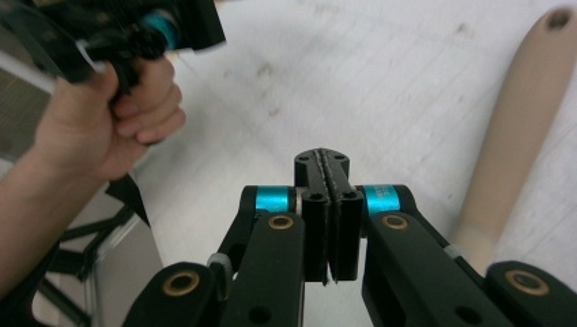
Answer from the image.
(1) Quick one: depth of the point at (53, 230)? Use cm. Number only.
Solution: 25.5
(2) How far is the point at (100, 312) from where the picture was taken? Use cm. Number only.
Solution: 126.2
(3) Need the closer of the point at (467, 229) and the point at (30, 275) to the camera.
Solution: point at (467, 229)
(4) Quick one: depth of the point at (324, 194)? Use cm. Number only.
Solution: 8.0
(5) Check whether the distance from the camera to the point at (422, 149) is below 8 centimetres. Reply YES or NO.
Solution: NO
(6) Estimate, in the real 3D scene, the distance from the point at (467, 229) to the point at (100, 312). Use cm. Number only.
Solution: 157.3
